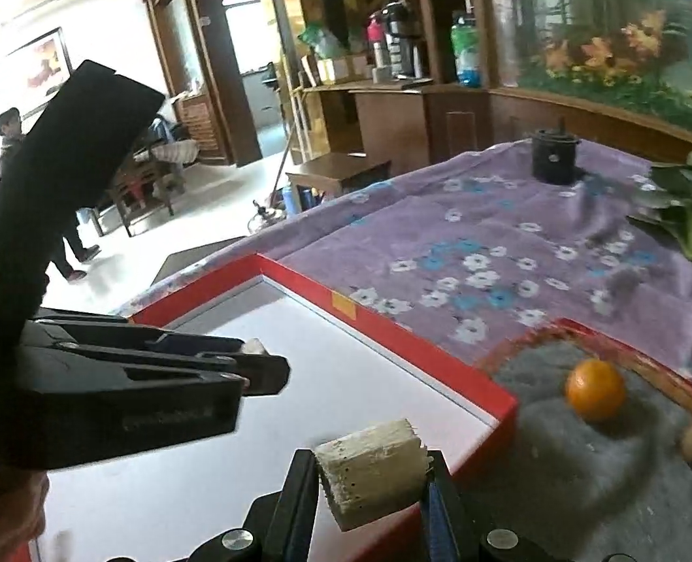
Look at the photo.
> How far off is the point at (326,474) from whoever took this picture? Give it in inches. Format: JSON
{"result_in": 3.8}
> What depth would a depth sensor at the camera report for the point at (300,537)? Give it in inches. Format: JSON
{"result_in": 2.9}
> Not the pixel distance, the real one: how far is the point at (326,474) from the point at (519,33)? Give it in inches. Format: JSON
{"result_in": 61.5}
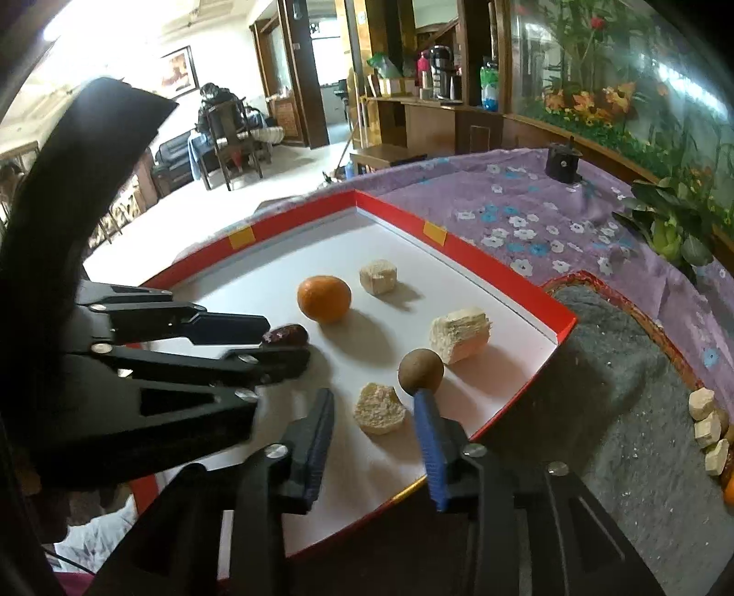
> How far off is the point at (178,154) from whoever took this picture? Give it in inches. Format: JSON
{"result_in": 110.9}
> What depth would a depth sensor at the camera report for the point at (544,124)? Give it in inches. Format: JSON
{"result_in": 34.4}
> Not the pixel distance, the real one: how far is the point at (581,461) from the point at (544,124)? Give it in inches. Format: JSON
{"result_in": 57.0}
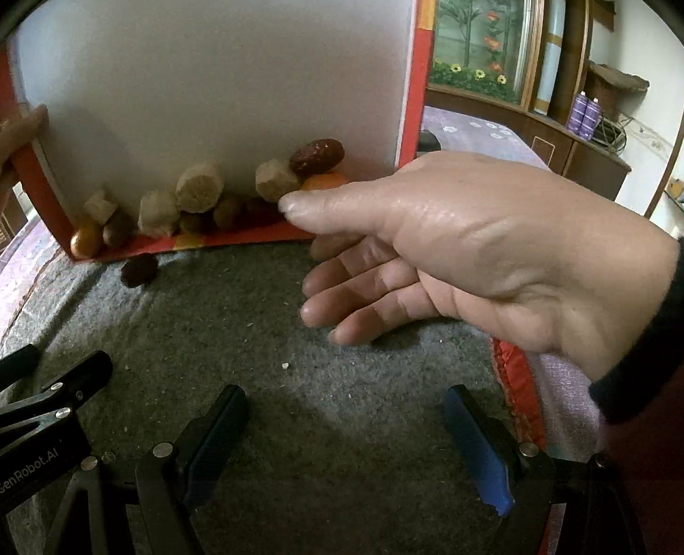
> How far off is the point at (296,275) from whoever took this picture? Give it in inches. Format: JSON
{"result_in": 6.3}
> What depth would a depth sensor at the camera report for the point at (538,386)? Give it in inches. Format: JSON
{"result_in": 4.4}
> Not the pixel distance, the real one: how far is the point at (159,194) from the point at (538,386)? Give it in inches. Format: JSON
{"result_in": 9.7}
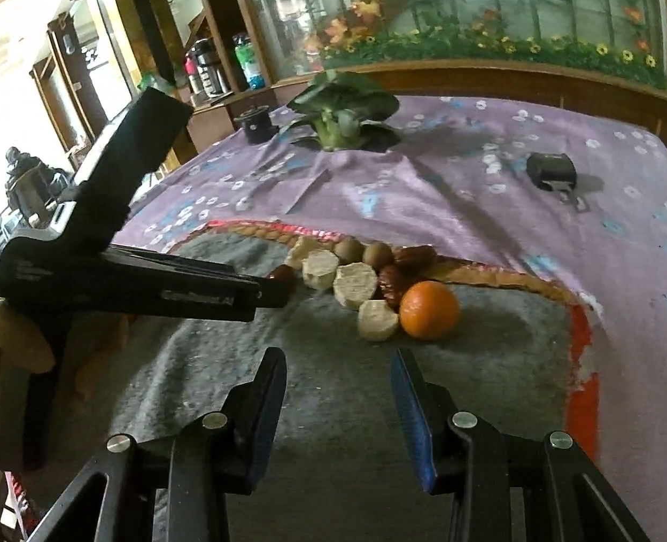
> How far off is the point at (177,369) from whoever took this picture? Give it in inches. Format: JSON
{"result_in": 8.5}
> What depth would a depth sensor at the camera report for the point at (175,86)? Give it in inches. Format: JSON
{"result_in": 69.1}
> Not the pixel distance, the real one: how far is the point at (276,140) from the point at (330,450)? Give it in inches. Format: JSON
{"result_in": 21.2}
